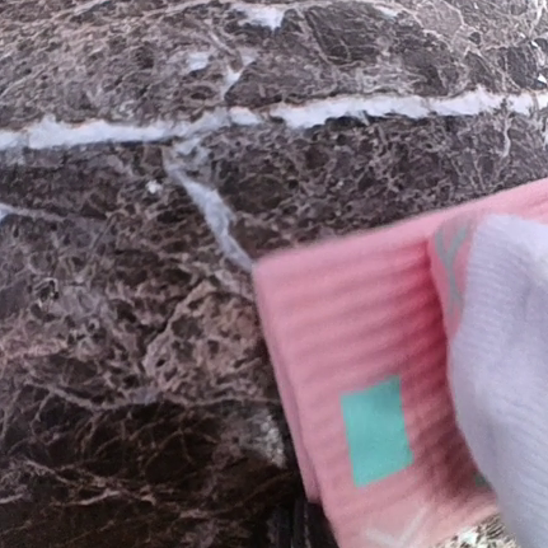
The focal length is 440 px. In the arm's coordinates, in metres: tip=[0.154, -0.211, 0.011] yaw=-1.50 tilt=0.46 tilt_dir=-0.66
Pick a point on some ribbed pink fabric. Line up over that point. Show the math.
Ribbed pink fabric: at (350, 310)
Going straight down, the gripper lands at: (287, 511)
Offset right in the picture ≈ 0.013 m
Offset up in the picture ≈ 0.047 m
Picture right, in the arm's axes = (cos(yaw), sin(yaw)) = (cos(-1.50), sin(-1.50)) = (0.071, -0.997)
Picture up, in the arm's axes = (-sin(yaw), cos(yaw)) = (0.997, 0.071)
Move = offset right * picture right + offset up * picture up = 0.013 * (0.071, -0.997) + 0.047 * (0.997, 0.071) = (0.048, -0.010) m
Goal = tip + move = (0.154, -0.211) + (0.048, -0.010) = (0.202, -0.221) m
Length of the move = sqrt(0.048^2 + (-0.010)^2) = 0.049 m
Lined up already (within 0.02 m)? 0.049 >= 0.02, so no
